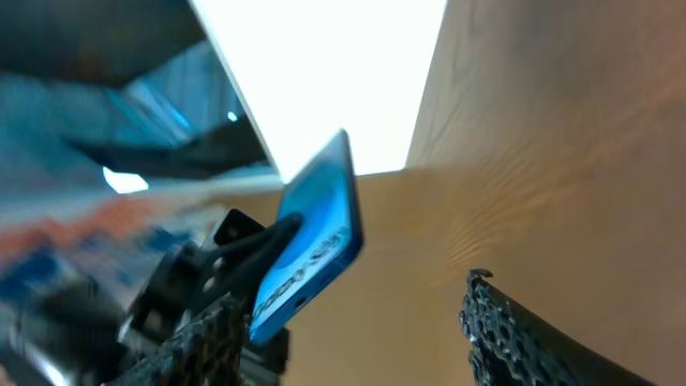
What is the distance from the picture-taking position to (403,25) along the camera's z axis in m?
0.544

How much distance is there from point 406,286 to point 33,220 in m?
1.084

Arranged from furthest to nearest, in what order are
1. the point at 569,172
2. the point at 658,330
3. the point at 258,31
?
the point at 258,31 → the point at 569,172 → the point at 658,330

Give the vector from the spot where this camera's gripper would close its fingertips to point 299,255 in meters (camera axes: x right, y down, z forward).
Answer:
(-0.021, -0.001, 0.087)

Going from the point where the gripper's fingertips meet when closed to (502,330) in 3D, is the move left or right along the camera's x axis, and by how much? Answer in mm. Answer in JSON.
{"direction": "right", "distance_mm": 34}

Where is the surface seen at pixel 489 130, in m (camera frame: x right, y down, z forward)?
(0.185, -0.076, 0.428)

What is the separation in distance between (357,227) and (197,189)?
956mm

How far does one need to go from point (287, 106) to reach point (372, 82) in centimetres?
17.9

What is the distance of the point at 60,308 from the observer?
0.787ft

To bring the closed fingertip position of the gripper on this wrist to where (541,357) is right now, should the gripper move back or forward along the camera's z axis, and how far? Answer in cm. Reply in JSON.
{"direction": "back", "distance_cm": 3.5}

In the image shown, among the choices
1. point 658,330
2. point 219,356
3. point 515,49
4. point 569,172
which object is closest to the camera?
point 219,356

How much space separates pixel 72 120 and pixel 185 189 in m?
0.318

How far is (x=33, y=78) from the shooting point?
0.681 meters

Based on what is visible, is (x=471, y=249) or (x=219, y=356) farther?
(x=471, y=249)

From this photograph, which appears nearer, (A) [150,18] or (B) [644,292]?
(B) [644,292]

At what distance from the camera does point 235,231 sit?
11.53 inches

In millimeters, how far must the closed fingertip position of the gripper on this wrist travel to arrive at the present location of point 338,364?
854

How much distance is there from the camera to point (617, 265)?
0.250 meters

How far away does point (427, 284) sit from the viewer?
880 mm

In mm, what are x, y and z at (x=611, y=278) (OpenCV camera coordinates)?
(203, 65, 257)

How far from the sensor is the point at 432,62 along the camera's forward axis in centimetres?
61.6

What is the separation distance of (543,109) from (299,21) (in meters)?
0.372

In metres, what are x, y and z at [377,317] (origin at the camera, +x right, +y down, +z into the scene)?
(0.097, 0.322, 0.887)

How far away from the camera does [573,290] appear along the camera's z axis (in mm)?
301

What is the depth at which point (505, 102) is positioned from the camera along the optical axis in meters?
0.381

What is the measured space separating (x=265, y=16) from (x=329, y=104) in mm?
238

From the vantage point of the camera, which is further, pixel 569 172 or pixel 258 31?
pixel 258 31
